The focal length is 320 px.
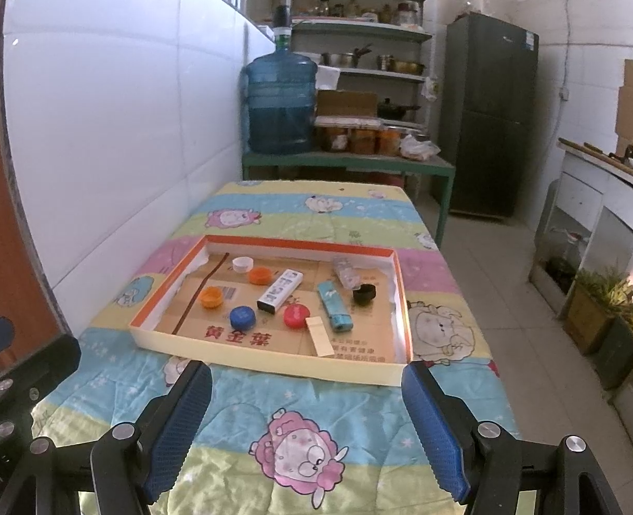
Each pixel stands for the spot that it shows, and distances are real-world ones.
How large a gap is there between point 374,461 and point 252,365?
5.88 inches

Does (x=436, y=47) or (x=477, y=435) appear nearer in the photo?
(x=477, y=435)

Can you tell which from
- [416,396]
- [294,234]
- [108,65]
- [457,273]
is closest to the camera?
[416,396]

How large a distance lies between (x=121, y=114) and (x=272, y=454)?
49.3 cm

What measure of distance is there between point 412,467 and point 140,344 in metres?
0.307

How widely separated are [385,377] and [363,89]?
7.555ft

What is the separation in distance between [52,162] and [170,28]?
40.0 centimetres

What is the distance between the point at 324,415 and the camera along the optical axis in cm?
26.3

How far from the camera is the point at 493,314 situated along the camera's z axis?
120.4 centimetres

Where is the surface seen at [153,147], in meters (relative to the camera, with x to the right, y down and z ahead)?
(-0.294, -0.204, 0.505)

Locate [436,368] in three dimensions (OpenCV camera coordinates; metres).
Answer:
(0.129, 0.117, 0.311)

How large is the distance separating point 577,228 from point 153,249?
164.1 cm

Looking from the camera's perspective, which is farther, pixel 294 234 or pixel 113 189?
pixel 294 234

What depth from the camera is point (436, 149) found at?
1195mm

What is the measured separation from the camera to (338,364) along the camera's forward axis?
284mm

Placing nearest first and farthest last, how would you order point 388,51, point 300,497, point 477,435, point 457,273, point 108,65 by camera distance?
point 477,435
point 300,497
point 108,65
point 457,273
point 388,51

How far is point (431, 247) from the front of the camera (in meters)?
0.560

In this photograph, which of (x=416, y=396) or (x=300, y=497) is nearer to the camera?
(x=416, y=396)

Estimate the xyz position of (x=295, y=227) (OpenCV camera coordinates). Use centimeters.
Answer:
(-3.9, -5.7, 60.3)

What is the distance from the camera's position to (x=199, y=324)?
0.358 meters

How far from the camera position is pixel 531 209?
1.999 metres

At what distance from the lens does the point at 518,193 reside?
6.968ft

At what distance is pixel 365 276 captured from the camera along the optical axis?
0.457 metres
